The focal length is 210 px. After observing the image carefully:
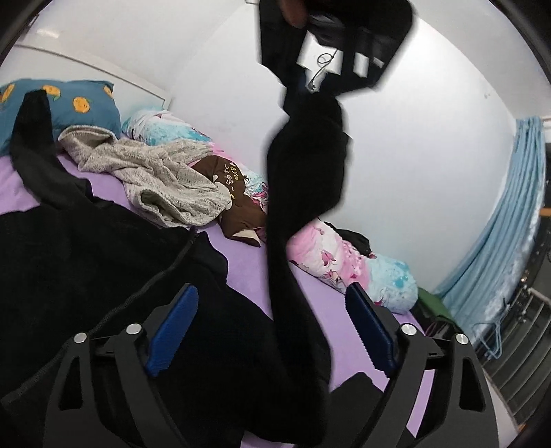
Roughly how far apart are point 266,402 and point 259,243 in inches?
24.97

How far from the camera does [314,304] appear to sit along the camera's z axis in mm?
658

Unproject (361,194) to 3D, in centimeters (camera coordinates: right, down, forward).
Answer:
(54.7, -22.7, 120.0)

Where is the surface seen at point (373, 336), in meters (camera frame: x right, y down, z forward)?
(0.044, 0.045, 0.075)

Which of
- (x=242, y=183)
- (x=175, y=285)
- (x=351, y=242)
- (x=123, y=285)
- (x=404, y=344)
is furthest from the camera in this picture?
(x=351, y=242)

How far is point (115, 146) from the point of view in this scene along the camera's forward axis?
0.550 meters

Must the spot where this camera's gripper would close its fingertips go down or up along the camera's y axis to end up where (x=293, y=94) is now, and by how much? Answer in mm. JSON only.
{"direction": "up", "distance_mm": 137}

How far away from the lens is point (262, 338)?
0.350 m

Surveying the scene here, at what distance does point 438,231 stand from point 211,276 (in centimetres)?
148.6

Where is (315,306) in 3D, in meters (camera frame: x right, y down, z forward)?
(0.140, 0.240, 0.638)

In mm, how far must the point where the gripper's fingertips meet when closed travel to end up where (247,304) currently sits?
315

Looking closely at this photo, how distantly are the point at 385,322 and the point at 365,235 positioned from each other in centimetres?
129.4

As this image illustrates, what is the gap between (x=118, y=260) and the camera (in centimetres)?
30.2

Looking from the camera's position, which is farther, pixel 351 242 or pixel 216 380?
pixel 351 242

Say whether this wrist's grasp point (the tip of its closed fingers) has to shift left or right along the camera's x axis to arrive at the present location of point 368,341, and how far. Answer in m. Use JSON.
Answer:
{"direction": "right", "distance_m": 0.042}

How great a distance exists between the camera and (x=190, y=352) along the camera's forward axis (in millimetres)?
253

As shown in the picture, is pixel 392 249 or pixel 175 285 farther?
pixel 392 249

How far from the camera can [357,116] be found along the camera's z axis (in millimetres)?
1093

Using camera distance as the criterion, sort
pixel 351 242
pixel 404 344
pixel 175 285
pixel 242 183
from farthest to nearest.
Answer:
pixel 351 242, pixel 242 183, pixel 175 285, pixel 404 344

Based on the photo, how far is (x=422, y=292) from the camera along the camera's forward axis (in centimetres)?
111.4

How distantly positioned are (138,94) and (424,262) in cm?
220.4

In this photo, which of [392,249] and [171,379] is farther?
[392,249]

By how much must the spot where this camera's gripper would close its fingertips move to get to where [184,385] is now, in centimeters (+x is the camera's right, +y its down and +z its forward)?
(-11.2, 16.0, 7.1)

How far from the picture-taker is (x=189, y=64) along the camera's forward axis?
1.148 metres

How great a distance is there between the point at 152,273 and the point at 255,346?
0.225 metres

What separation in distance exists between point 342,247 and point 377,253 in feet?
1.458

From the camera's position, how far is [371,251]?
1263 mm
